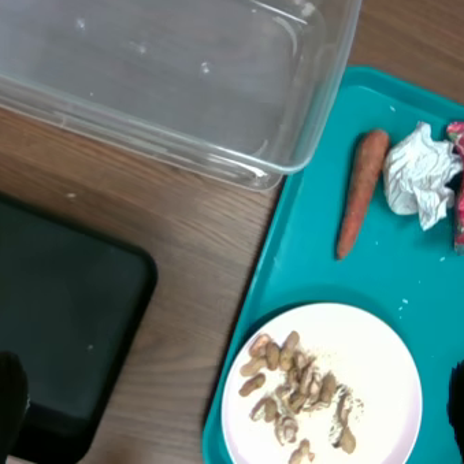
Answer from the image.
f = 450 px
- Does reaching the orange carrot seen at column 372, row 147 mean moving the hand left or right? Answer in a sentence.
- Measured against the claw, the orange carrot lies right.
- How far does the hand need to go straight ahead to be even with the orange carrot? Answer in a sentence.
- The fingertips would draw even with the orange carrot after a forward move of 32.7 centimeters.
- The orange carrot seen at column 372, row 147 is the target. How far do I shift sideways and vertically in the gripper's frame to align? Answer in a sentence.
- The alignment correction needed for the orange carrot seen at column 372, row 147 in the gripper's frame is 12.3 centimeters right and 4.9 centimeters down.
